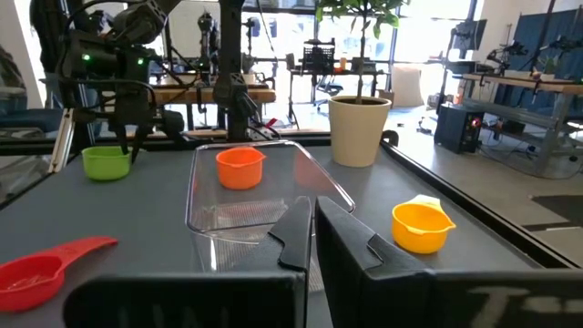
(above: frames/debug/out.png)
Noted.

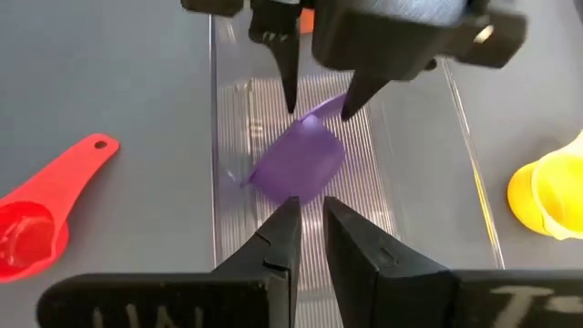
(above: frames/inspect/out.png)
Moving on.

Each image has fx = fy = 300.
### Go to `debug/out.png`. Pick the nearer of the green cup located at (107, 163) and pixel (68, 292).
Pixel (68, 292), it seems.

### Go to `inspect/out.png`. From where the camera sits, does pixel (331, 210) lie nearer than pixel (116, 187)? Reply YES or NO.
YES

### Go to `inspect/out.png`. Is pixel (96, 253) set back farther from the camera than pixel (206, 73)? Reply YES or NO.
NO

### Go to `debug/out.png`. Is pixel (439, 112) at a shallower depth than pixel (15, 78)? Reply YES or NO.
NO

